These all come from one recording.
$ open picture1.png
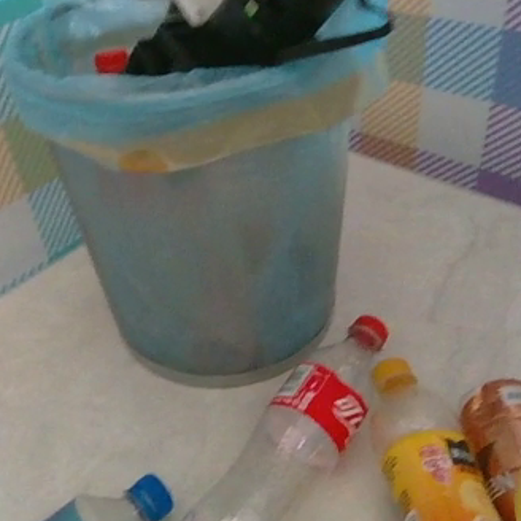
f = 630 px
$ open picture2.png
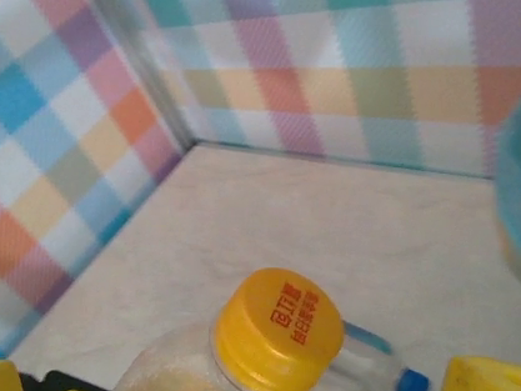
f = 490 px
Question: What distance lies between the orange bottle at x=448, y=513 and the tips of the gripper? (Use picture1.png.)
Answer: 337mm.

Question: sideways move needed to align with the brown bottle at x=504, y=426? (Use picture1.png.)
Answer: Right: 202mm.

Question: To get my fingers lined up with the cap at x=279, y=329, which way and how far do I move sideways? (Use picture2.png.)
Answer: Right: 12mm.

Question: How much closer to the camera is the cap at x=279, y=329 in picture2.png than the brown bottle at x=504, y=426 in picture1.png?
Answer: 295mm.

